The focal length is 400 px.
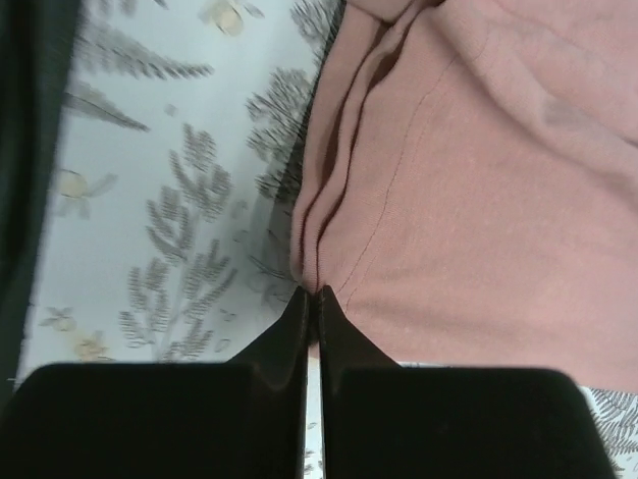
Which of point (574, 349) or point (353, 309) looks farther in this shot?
point (574, 349)

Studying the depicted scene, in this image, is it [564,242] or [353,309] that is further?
[564,242]

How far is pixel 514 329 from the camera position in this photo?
0.624 ft

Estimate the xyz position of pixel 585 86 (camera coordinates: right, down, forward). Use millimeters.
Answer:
(103, -59, 153)

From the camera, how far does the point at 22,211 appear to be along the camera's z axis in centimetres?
12.8

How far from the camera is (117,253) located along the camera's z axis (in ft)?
0.46

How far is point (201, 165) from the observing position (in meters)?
0.14

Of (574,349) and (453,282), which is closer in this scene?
(453,282)

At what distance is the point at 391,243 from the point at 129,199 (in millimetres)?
96

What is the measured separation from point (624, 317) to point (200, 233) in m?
0.22

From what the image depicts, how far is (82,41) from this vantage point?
4.61 inches

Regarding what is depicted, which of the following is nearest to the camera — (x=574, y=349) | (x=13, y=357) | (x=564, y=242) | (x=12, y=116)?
(x=12, y=116)

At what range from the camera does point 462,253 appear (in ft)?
0.55

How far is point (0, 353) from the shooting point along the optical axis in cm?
14.1

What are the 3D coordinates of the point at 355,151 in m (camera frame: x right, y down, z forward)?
(0.013, -0.031, 0.142)

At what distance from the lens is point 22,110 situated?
0.12m

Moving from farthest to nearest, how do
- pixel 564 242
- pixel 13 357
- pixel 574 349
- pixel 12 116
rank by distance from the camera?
1. pixel 574 349
2. pixel 564 242
3. pixel 13 357
4. pixel 12 116

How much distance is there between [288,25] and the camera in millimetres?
130

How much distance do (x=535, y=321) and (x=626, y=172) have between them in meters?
0.08

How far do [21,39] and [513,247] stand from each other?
190mm

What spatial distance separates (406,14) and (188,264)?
0.12m

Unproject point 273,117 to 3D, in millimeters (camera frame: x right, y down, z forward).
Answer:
(-16, -42, 138)

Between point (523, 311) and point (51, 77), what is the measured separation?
0.21 metres
